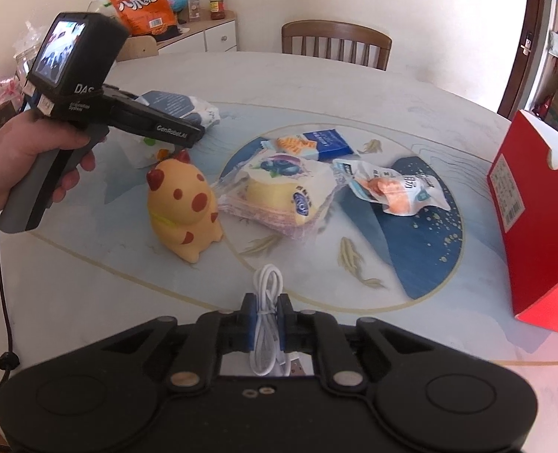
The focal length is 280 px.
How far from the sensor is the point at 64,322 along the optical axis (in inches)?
6.26

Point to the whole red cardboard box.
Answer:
(534,219)

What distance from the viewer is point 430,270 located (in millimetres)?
199

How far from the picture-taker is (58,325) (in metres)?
0.157

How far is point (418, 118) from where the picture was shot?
37.6cm

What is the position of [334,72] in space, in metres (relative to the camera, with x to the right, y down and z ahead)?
(0.114, -0.311, 0.486)

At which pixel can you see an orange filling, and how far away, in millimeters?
[392, 189], 235 millimeters

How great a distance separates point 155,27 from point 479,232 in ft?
3.024

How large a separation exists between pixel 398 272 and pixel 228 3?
53.25 inches

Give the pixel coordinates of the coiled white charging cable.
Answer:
(267, 315)

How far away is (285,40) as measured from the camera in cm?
93.6

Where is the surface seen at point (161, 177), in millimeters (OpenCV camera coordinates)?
(-70, -30, 152)

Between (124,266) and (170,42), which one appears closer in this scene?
(124,266)

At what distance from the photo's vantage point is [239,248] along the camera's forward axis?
21.0 cm

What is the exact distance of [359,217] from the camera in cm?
23.3

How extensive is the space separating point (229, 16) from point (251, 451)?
140.6 centimetres

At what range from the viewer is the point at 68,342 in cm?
15.0

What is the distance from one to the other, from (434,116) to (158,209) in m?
0.445

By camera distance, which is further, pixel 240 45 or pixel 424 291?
pixel 240 45

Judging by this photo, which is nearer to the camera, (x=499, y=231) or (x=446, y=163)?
(x=499, y=231)
